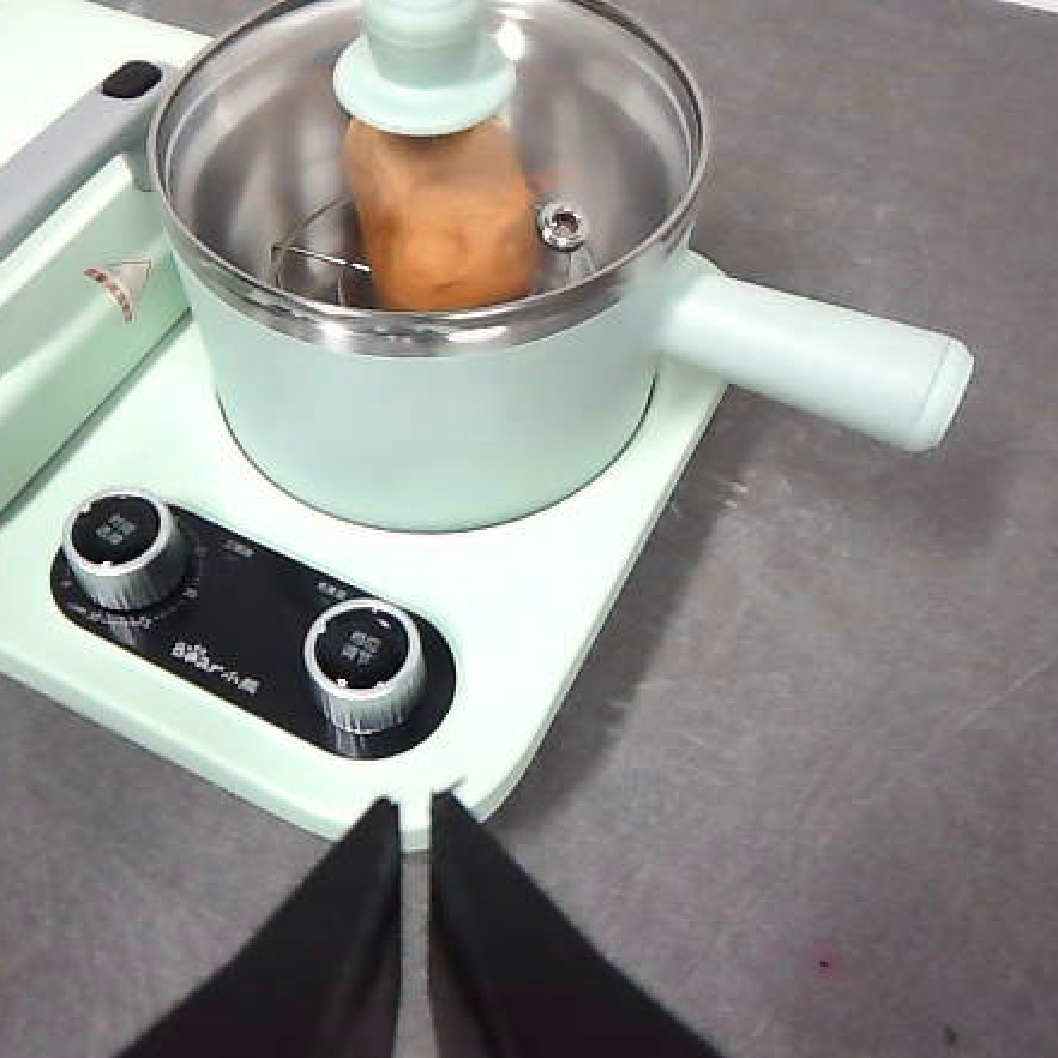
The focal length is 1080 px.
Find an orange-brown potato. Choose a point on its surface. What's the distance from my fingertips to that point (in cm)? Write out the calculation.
Where the fingertips would meet: pixel (418, 832), depth ~ 12.3 cm
Orange-brown potato: pixel (447, 217), depth ~ 30.8 cm
Forward = object depth - fingertip depth = 30.8 - 12.3 = 18.5 cm
Right of the fingertips ~ 1.0 cm
Down from the fingertips ~ -13.1 cm
Straight-line distance = sqrt(forward**2 + right**2 + down**2) = sqrt(18.5**2 + 1.0**2 + (-13.1)**2) = 22.7 cm
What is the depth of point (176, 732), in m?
0.308
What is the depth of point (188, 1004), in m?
0.080
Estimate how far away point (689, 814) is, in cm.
34.8
